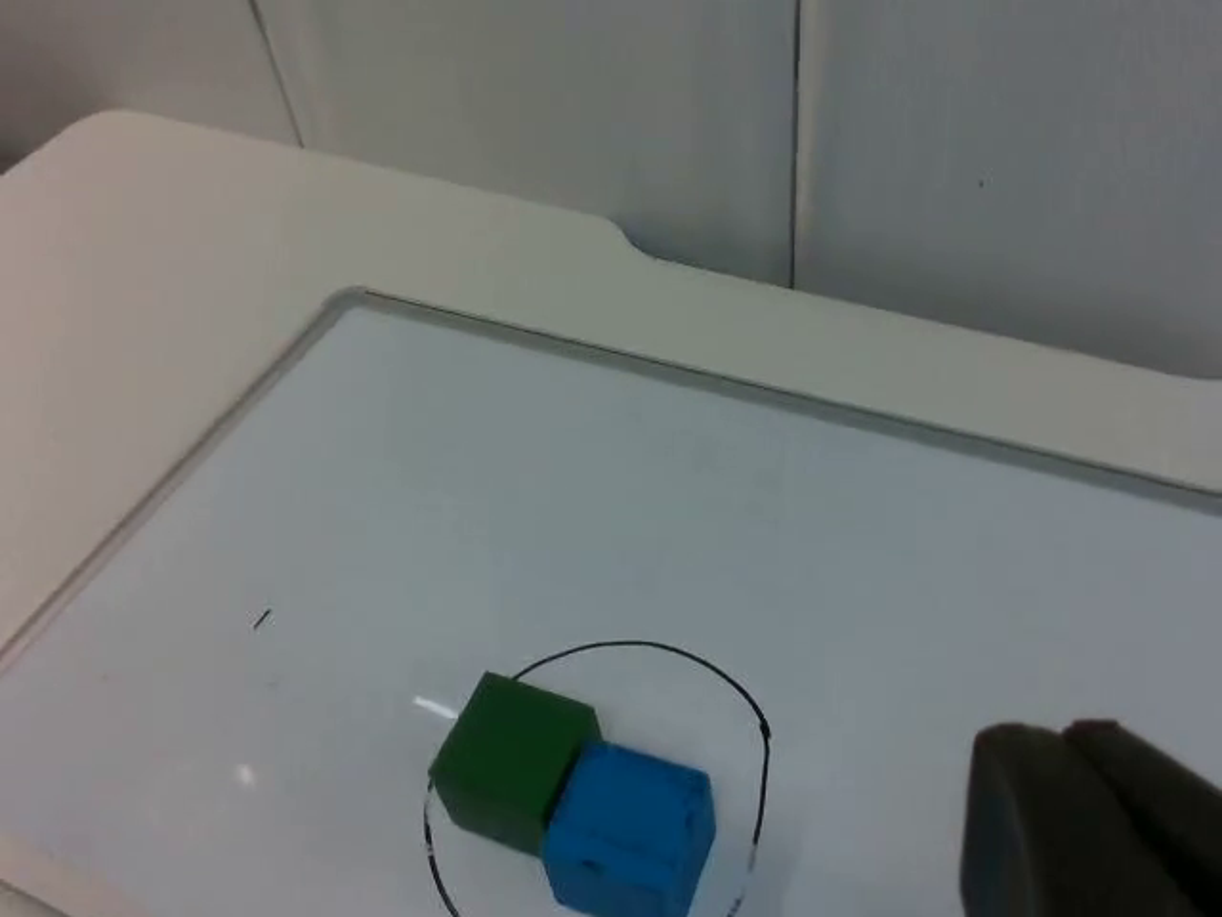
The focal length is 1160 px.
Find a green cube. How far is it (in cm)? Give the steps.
Position in the image: (510, 763)
Edges: (472, 831), (547, 692)
Span in the image = √((547 - 472)² + (831 - 692)²) = 158 px
Real span ≈ 6.4 cm
Distance = focal length × real span / span in the image = 1160 × 6.4 / 158 = 47.0 cm
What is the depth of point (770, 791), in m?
0.481
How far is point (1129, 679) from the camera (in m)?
0.500
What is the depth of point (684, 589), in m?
0.555
